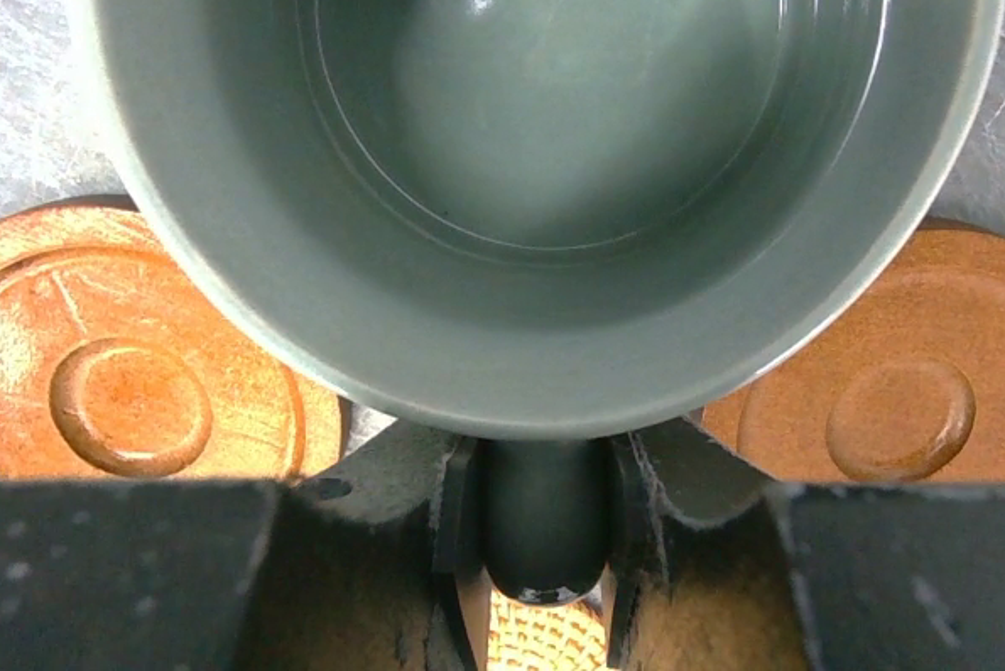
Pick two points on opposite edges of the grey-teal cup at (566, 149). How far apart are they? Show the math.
True span ≈ 8.7 cm
Edge pixels: (112, 149), (958, 149)
Span in the image = 958 − 112 = 846 px
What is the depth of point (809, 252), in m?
0.090
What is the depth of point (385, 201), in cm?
13.4
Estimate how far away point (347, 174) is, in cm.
12.4
